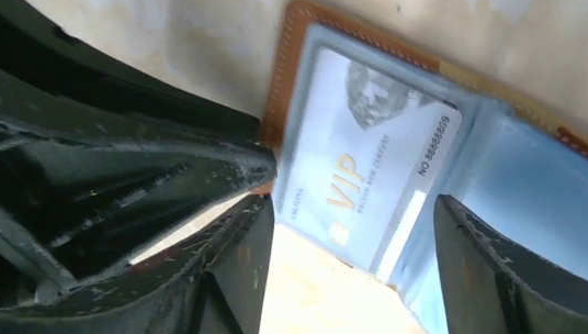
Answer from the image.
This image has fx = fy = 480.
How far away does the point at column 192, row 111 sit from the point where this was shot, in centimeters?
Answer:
18 cm
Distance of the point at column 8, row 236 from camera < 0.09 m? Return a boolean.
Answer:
false
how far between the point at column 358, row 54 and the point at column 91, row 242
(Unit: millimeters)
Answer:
116 mm
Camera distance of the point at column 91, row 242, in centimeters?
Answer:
18 cm
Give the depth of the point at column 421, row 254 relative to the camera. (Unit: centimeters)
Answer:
18 cm
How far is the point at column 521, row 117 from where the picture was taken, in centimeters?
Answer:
14 cm
